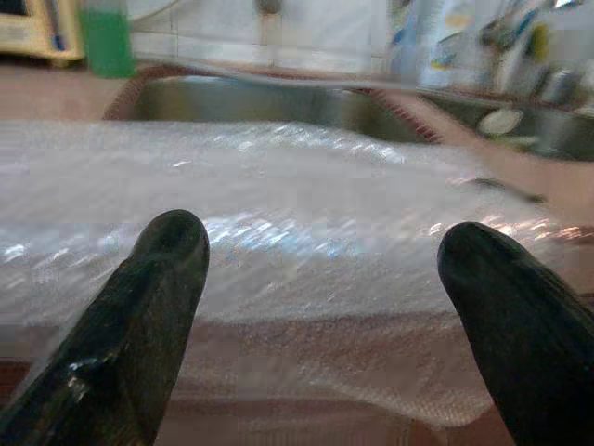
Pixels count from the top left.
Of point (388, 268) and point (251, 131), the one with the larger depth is point (251, 131).
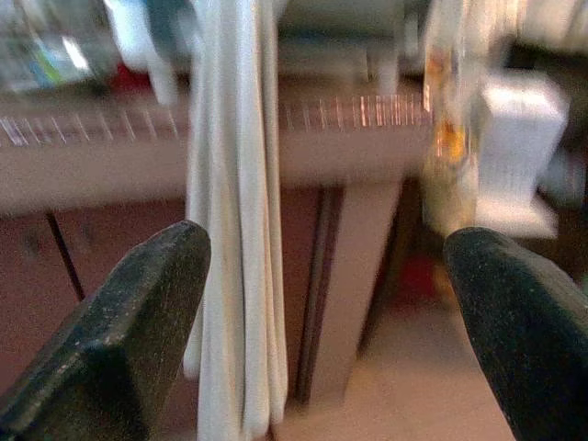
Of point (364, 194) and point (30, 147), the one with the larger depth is point (364, 194).
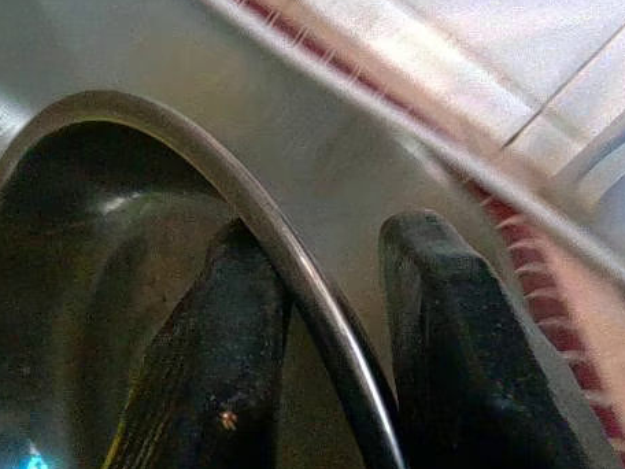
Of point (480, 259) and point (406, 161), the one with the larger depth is point (406, 161).
